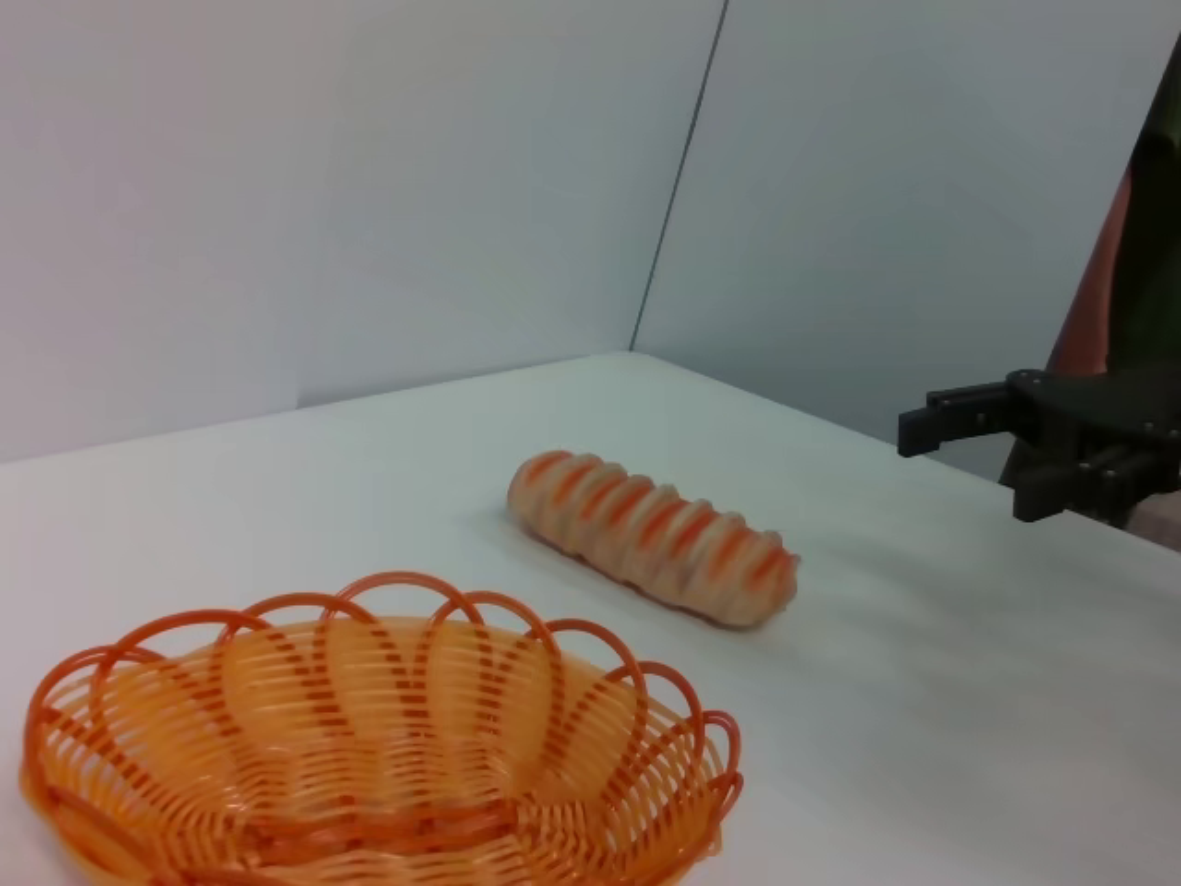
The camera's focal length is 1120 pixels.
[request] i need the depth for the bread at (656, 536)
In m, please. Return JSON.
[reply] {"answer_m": 0.493}
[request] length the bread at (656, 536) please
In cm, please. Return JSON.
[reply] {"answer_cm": 13.9}
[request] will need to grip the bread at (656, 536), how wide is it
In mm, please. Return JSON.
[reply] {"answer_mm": 52}
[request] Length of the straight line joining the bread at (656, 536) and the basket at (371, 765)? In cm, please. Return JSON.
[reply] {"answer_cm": 20.0}
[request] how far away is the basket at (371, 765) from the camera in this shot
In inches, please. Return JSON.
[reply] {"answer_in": 12.7}
